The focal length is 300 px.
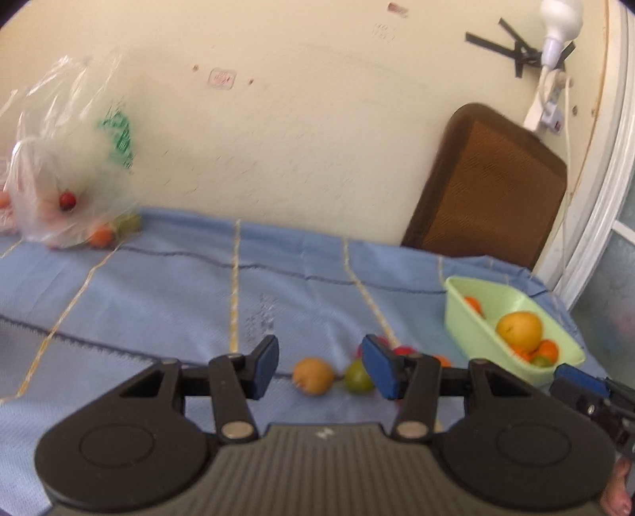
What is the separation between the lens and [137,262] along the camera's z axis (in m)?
0.27

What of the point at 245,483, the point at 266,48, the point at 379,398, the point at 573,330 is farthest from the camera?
the point at 573,330

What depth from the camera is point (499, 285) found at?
371mm

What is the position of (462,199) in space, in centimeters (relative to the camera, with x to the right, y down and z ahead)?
(22.4, -12.0, 43.4)

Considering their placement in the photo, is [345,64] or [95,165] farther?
[345,64]

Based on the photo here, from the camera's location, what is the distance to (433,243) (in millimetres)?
470

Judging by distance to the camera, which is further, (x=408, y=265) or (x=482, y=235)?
(x=482, y=235)

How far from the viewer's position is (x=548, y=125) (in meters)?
0.34

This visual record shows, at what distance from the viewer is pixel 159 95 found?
288mm

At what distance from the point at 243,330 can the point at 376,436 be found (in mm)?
199

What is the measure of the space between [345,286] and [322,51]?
0.31m

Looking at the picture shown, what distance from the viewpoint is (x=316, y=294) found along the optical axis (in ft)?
1.06

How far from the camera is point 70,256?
236 mm

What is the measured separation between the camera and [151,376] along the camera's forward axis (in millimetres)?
78

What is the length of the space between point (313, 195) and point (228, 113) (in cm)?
16.7

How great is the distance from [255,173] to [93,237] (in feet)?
0.75

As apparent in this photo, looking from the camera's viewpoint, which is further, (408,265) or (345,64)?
(408,265)

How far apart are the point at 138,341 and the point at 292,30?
385 mm

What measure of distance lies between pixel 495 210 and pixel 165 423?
54.8 cm

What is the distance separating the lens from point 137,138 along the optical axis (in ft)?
1.02

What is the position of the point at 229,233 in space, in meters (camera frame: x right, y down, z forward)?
(-0.127, -0.053, 0.381)

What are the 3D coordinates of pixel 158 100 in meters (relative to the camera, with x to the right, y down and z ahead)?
(-0.217, -0.224, 0.292)

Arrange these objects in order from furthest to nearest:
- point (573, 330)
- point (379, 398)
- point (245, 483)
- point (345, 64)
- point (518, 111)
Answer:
point (573, 330), point (518, 111), point (345, 64), point (379, 398), point (245, 483)
